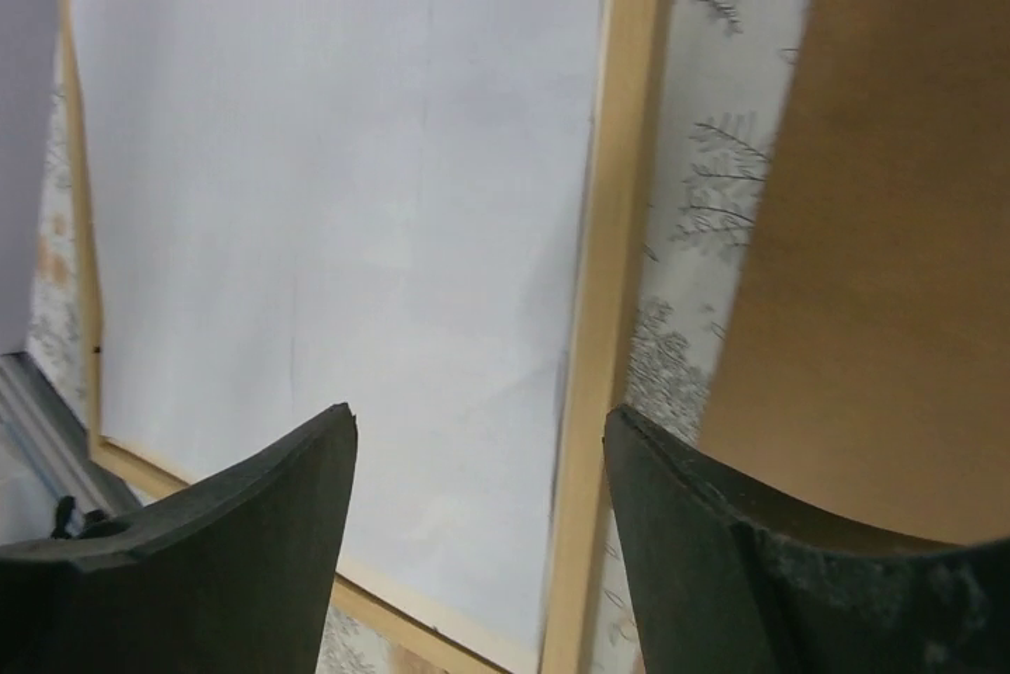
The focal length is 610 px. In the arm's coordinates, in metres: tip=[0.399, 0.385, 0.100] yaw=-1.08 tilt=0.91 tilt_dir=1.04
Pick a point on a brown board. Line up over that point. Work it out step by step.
Brown board: at (890, 400)
Where the gripper would land: (609, 369)
Error right in the image ≈ 0.084 m
Error up in the image ≈ -0.003 m
Image right, in the arm's axes = (cos(yaw), sin(yaw)) = (cos(-1.08), sin(-1.08)) = (0.471, -0.882)
Image up, in the arm's axes = (-sin(yaw), cos(yaw)) = (0.882, 0.471)
Move = error right × image right + error up × image up = 0.084 × (0.471, -0.882) + (-0.003) × (0.882, 0.471) = (0.037, -0.076) m
New position = tip + move = (0.399, 0.385) + (0.037, -0.076) = (0.436, 0.309) m
Distance to move = √(0.037² + (-0.076)²) = 0.085 m
Already lined up (within 0.02 m)? 0.085 ≥ 0.02, so no
